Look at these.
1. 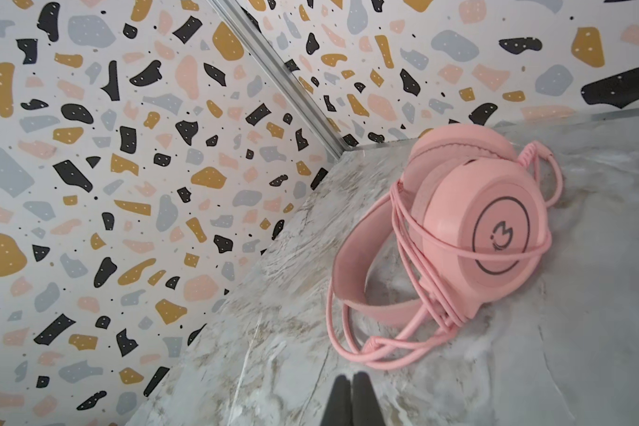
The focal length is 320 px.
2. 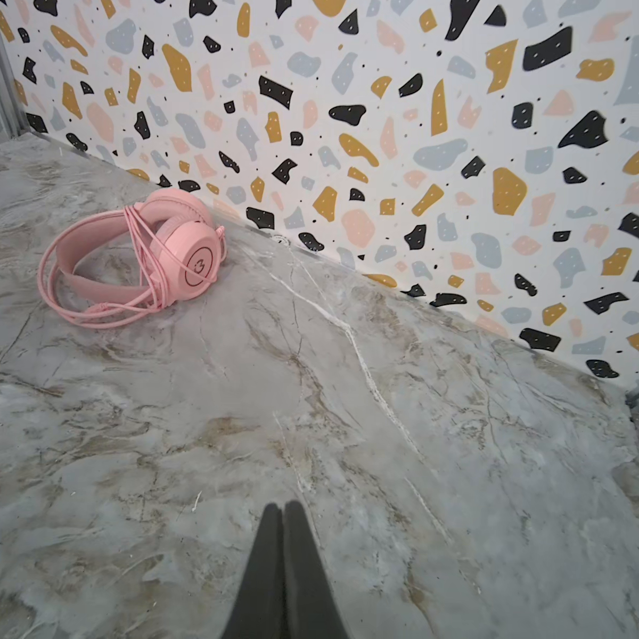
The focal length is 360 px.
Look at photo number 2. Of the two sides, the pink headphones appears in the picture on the left.
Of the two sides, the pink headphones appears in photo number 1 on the right.
